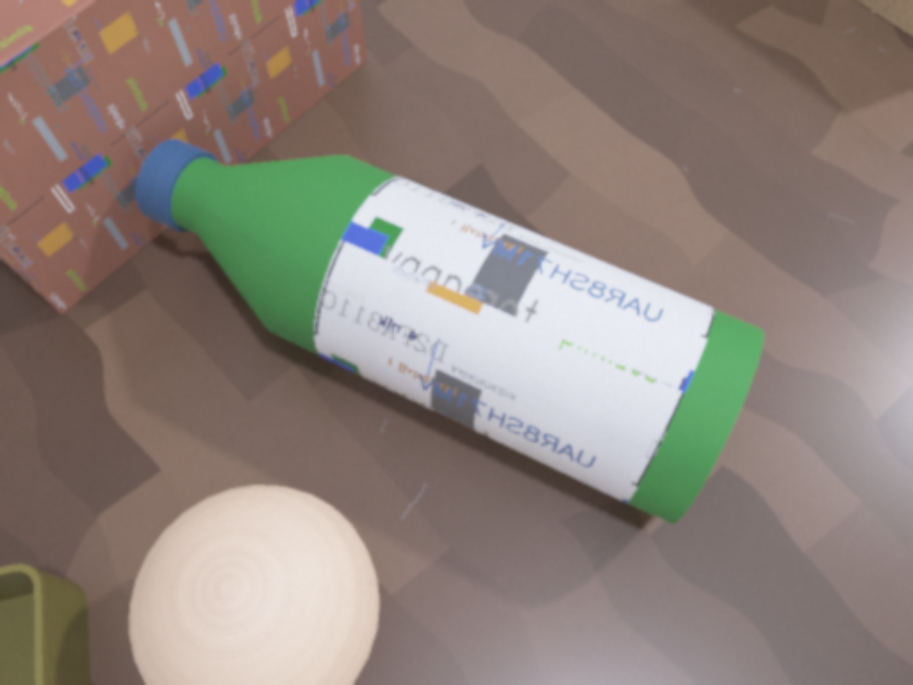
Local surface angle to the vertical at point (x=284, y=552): 64°
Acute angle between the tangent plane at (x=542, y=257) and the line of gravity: 65°
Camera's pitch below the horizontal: 65°
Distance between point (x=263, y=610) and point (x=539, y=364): 97 mm
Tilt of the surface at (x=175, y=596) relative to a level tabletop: 23°
